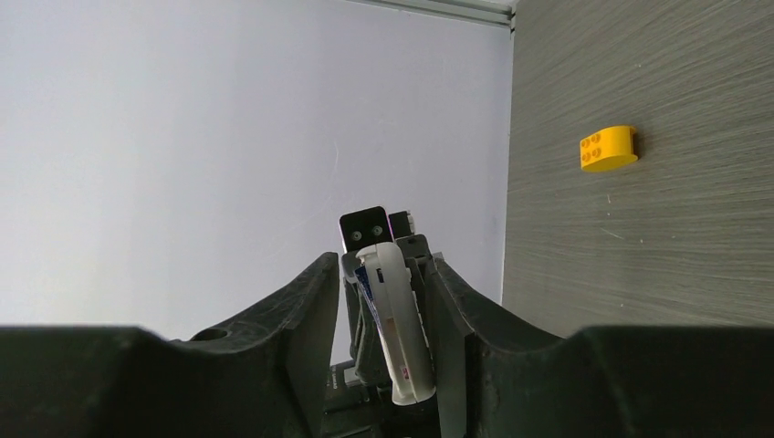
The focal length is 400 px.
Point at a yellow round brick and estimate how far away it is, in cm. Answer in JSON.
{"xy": [608, 148], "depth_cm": 40.5}
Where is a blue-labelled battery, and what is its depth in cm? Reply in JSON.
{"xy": [365, 282], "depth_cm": 13.3}
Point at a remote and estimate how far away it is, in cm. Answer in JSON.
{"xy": [399, 328], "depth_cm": 12.5}
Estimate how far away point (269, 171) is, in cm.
69.5
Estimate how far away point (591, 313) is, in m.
0.465
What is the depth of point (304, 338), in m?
0.086
